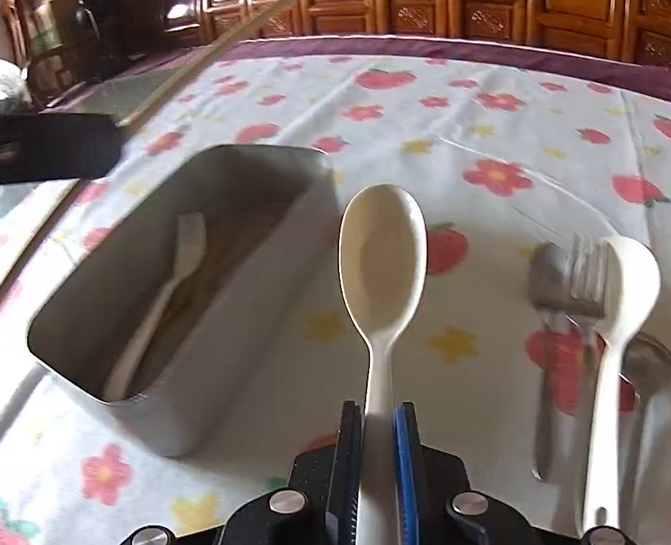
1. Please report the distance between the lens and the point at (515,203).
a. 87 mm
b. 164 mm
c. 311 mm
c
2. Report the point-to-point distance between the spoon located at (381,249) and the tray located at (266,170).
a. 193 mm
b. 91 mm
a
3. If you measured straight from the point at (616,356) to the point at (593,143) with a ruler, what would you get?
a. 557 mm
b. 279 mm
b
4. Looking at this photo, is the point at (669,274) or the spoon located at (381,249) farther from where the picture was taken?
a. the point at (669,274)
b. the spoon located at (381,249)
a
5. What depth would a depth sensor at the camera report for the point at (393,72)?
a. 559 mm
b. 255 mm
a
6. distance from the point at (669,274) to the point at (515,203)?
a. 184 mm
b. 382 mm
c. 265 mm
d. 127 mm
d
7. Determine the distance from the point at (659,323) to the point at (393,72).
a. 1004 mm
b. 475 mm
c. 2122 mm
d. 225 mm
b
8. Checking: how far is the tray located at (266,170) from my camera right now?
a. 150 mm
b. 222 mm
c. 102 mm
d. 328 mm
d
